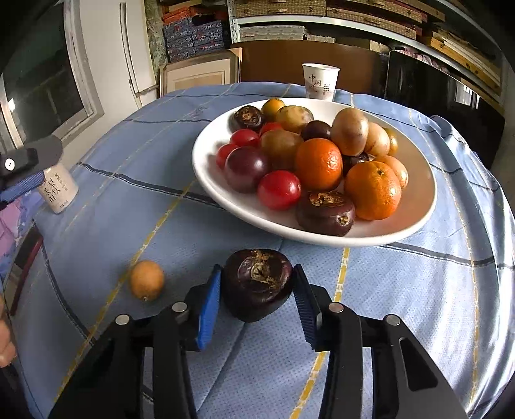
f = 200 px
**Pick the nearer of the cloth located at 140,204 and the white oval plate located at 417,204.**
white oval plate

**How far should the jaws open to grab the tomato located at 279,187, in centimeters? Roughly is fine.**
3

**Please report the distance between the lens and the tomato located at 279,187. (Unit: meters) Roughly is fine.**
0.14

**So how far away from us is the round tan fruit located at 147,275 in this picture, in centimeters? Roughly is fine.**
12

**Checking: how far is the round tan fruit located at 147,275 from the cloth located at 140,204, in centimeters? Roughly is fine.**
10

